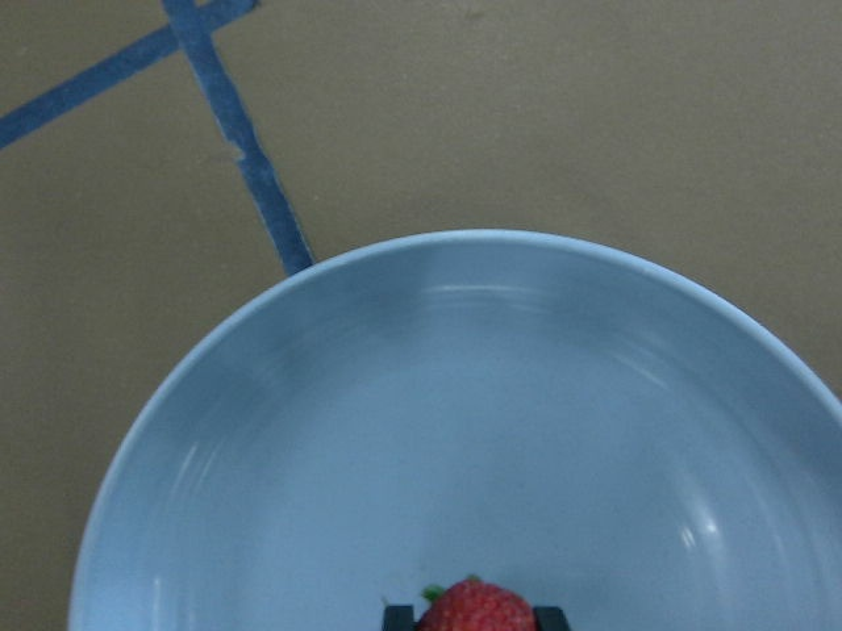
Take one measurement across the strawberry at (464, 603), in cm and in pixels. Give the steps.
True size ≈ 2.2 cm
Opposite edges: (430, 603), (526, 603)
Size in pixels = 526 - 430 = 96 px
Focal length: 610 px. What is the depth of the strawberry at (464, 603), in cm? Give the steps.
Depth = focal length × true size / size in pixels = 610 × 2.2 / 96 = 14.0 cm
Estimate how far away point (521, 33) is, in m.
0.178
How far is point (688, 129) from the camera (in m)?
0.170
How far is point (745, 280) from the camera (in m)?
0.164
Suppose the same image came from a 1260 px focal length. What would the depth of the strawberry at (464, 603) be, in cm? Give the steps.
Depth = focal length × true size / size in pixels = 1260 × 2.2 / 96 = 28.9 cm
